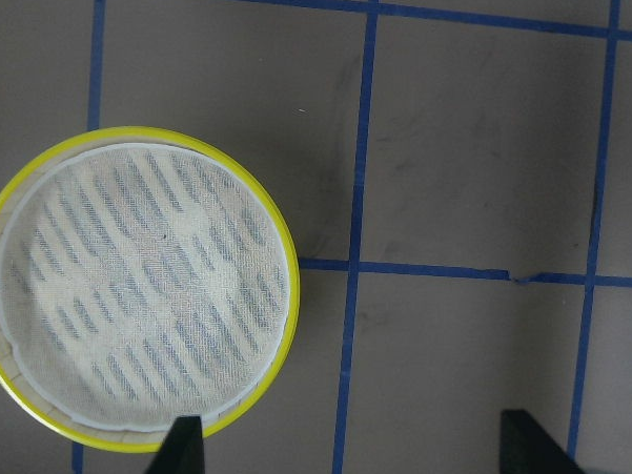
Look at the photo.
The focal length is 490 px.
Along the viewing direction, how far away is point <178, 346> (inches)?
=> 14.4in.
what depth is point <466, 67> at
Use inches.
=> 17.9in.
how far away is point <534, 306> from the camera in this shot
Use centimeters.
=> 47.5cm.
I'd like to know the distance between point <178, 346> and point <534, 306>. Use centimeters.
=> 33.6cm.
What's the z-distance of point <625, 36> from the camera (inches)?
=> 18.3in.
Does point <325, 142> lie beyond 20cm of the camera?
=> Yes.
